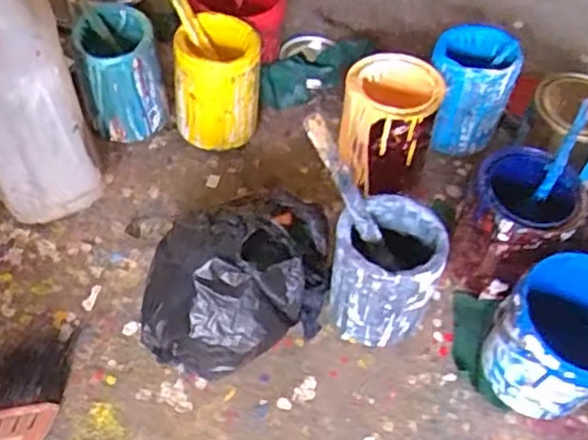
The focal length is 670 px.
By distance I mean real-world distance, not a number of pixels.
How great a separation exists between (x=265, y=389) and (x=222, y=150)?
0.30m

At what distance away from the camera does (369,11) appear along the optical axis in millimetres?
1012

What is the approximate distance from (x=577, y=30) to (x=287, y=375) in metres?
0.68

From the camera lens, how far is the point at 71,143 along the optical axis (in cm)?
68.3

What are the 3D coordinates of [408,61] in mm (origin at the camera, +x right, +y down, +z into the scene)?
(132, -183, 775)

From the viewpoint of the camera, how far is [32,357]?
26.39 inches

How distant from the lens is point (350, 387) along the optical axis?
0.67 m

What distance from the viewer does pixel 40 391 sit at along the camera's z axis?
648 millimetres

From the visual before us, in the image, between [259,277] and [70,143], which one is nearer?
[259,277]

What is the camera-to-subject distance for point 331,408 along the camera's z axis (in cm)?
65.9

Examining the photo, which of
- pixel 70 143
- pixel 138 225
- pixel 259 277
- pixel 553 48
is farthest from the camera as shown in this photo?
pixel 553 48

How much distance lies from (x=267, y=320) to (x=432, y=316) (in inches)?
7.61

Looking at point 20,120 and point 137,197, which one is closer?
point 20,120

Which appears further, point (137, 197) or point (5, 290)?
point (137, 197)

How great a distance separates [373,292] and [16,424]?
13.67 inches

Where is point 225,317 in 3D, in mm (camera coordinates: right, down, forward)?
(-63, 90, 622)

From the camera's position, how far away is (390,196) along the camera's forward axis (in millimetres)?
645

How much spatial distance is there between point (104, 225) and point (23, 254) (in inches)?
3.58

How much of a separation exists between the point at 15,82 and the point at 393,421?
0.47 meters

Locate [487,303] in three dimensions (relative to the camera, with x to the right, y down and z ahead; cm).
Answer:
(20.7, 9.0, 71.8)

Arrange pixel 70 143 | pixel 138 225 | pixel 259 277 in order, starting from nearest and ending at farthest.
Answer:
pixel 259 277
pixel 70 143
pixel 138 225

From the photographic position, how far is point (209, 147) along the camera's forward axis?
818 mm

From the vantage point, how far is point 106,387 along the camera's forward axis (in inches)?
25.68
